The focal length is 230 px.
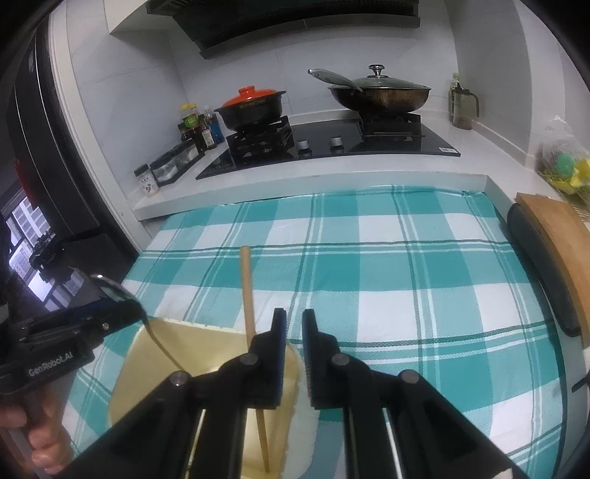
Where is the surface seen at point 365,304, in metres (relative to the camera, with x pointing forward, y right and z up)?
(0.281, 0.097, -0.066)

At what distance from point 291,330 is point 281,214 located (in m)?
0.261

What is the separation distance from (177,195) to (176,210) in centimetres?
4.7

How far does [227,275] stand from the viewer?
37.8cm

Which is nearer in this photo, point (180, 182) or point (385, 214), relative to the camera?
point (385, 214)

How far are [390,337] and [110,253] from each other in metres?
1.029

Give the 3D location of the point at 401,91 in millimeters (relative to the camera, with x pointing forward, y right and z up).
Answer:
(410, 278, 414)

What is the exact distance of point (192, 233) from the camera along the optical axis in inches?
19.83

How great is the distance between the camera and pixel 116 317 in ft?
0.391

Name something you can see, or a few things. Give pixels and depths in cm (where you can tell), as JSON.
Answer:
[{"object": "wooden chopstick", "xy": [247, 294]}, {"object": "teal checked cloth", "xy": [405, 279], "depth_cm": 29.0}, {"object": "wooden cutting board", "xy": [564, 251]}, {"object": "box", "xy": [147, 368], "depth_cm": 16.4}]

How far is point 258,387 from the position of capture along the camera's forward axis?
0.069 metres

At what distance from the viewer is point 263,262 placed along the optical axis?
1.243ft

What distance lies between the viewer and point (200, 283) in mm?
377

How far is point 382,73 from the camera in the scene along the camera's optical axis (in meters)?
0.640

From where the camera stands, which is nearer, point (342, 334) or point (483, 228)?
point (342, 334)

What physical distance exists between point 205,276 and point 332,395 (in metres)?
0.361

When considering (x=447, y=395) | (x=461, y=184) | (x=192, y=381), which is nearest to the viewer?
(x=192, y=381)

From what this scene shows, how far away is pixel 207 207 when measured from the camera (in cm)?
56.2
